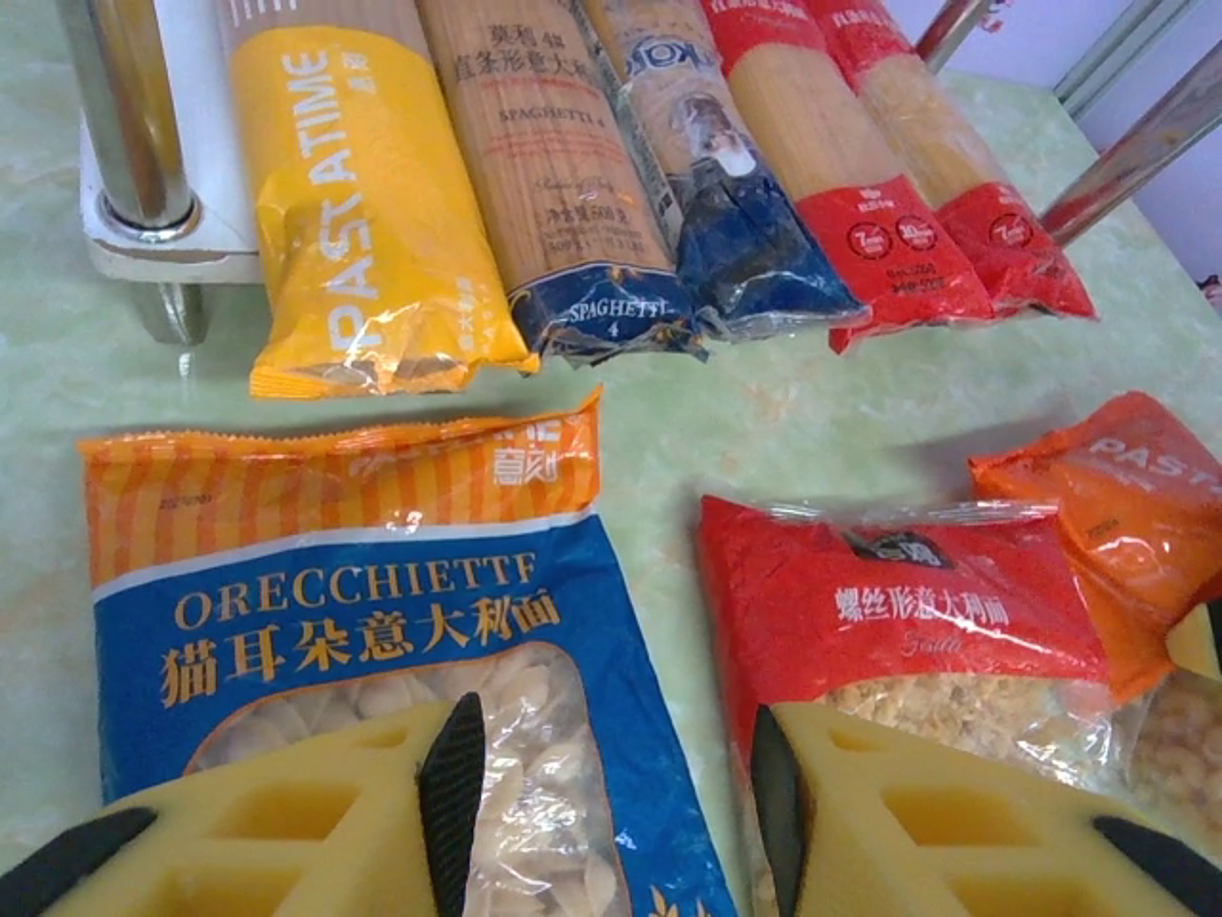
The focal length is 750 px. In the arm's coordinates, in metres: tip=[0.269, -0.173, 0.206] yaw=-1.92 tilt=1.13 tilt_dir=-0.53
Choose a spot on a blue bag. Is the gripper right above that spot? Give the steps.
Blue bag: pixel (365, 650)
Going straight down, the gripper lands at: (413, 845)
Error right in the image ≈ -0.028 m
Error up in the image ≈ 0.047 m
Image right, in the arm's axes = (cos(yaw), sin(yaw)) = (cos(-1.92), sin(-1.92)) = (-0.342, -0.940)
Image up, in the arm's axes = (-sin(yaw), cos(yaw)) = (0.940, -0.342)
Move = error right × image right + error up × image up = -0.028 × (-0.342, -0.940) + 0.047 × (0.940, -0.342) = (0.054, 0.010) m
Target = tip + move = (0.269, -0.173) + (0.054, 0.010) = (0.323, -0.163) m
Length of the move = √(0.054² + 0.010²) = 0.055 m
Lined up (within 0.02 m)? 0.055 ≥ 0.02, so no
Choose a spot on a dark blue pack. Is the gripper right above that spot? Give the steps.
Dark blue pack: pixel (573, 190)
Going straight down, the gripper lands at: (413, 845)
Error right in the image ≈ 0.013 m
Error up in the image ≈ 0.215 m
Image right, in the arm's axes = (cos(yaw), sin(yaw)) = (cos(-1.92), sin(-1.92)) = (-0.342, -0.940)
Image up, in the arm's axes = (-sin(yaw), cos(yaw)) = (0.940, -0.342)
Move = error right × image right + error up × image up = 0.013 × (-0.342, -0.940) + 0.215 × (0.940, -0.342) = (0.198, -0.086) m
Target = tip + move = (0.269, -0.173) + (0.198, -0.086) = (0.467, -0.259) m
Length of the move = √(0.198² + (-0.086)²) = 0.216 m
Lined up (within 0.02 m)? 0.216 ≥ 0.02, so no
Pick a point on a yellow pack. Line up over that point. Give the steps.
Yellow pack: pixel (365, 213)
Going straight down, the gripper lands at: (413, 845)
Error right in the image ≈ -0.056 m
Error up in the image ≈ 0.169 m
Image right, in the arm's axes = (cos(yaw), sin(yaw)) = (cos(-1.92), sin(-1.92)) = (-0.342, -0.940)
Image up, in the arm's axes = (-sin(yaw), cos(yaw)) = (0.940, -0.342)
Move = error right × image right + error up × image up = -0.056 × (-0.342, -0.940) + 0.169 × (0.940, -0.342) = (0.178, -0.005) m
Target = tip + move = (0.269, -0.173) + (0.178, -0.005) = (0.447, -0.178) m
Length of the move = √(0.178² + (-0.005)²) = 0.178 m
Already lined up (within 0.02 m)? 0.178 ≥ 0.02, so no
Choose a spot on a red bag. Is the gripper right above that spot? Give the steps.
Red bag: pixel (896, 614)
Going straight down, the gripper lands at: (413, 845)
Error right in the image ≈ 0.169 m
Error up in the image ≈ 0.086 m
Image right, in the arm's axes = (cos(yaw), sin(yaw)) = (cos(-1.92), sin(-1.92)) = (-0.342, -0.940)
Image up, in the arm's axes = (-sin(yaw), cos(yaw)) = (0.940, -0.342)
Move = error right × image right + error up × image up = 0.169 × (-0.342, -0.940) + 0.086 × (0.940, -0.342) = (0.023, -0.188) m
Target = tip + move = (0.269, -0.173) + (0.023, -0.188) = (0.292, -0.361) m
Length of the move = √(0.023² + (-0.188)²) = 0.189 m
Lined up (within 0.02 m)? 0.189 ≥ 0.02, so no
